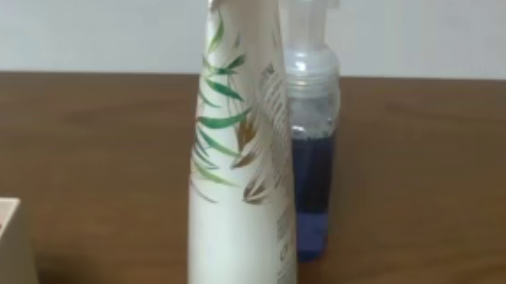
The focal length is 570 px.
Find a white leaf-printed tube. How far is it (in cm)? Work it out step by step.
Position in the image: (242, 203)
Opposite edges: (191, 186), (291, 186)
Apparent size = 291 - 191 = 100 px
Real size: about 3.7 cm
Depth = focal length * real size / apparent size = 570 * 3.7 / 100 = 21.1 cm
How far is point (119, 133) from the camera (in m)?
0.497
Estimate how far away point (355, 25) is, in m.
0.590
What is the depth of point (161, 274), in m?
0.351
